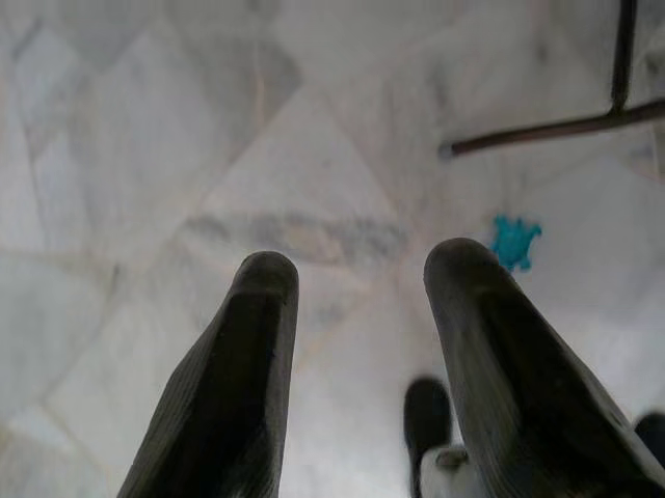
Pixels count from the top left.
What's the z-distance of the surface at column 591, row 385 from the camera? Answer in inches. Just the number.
2.6
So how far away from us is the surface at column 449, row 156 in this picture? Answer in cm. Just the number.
66.0
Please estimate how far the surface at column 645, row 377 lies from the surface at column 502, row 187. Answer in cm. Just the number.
33.5
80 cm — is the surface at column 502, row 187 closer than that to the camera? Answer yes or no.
yes
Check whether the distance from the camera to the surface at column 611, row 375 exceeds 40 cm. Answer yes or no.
yes
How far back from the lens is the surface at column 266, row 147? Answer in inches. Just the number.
28.2
